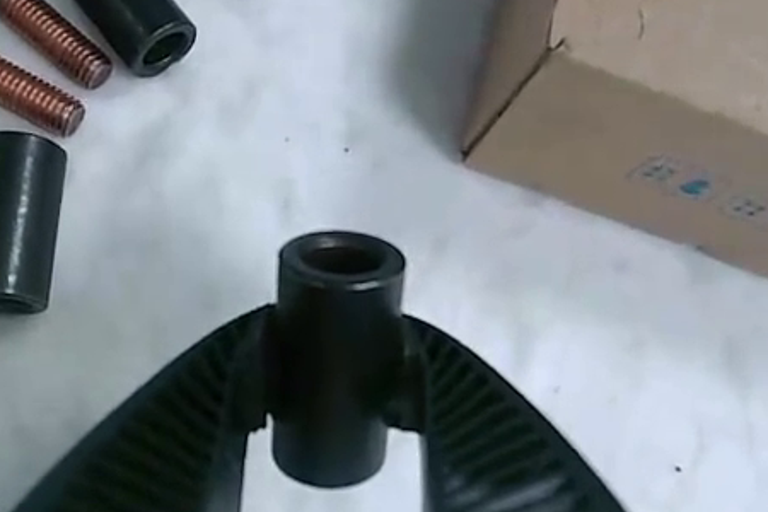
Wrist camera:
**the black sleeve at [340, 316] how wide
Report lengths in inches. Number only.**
0.9

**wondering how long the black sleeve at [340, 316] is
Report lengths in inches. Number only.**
1.6

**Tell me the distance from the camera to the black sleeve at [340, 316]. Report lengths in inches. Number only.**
4.4

